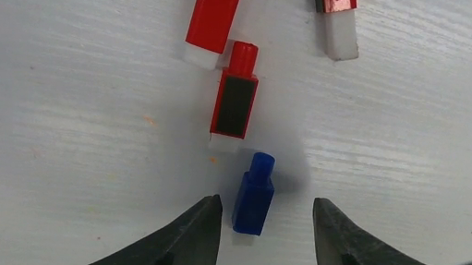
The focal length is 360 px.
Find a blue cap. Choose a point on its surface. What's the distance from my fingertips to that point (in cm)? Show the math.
Where the fingertips would meet: pixel (266, 204), depth ≈ 14.9 cm
Blue cap: pixel (256, 191), depth ≈ 14.4 cm
Forward = object depth − fingertip depth = 14.4 − 14.9 = -0.5 cm
Right of the fingertips ≈ -0.4 cm
Down from the fingertips ≈ -0.6 cm
Total distance = √(forward² + right² + down²) = √((-0.5)² + (-0.4)² + (-0.6)²) = 0.9 cm
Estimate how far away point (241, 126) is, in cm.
13.2
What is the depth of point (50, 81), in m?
0.127
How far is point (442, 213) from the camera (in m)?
0.177
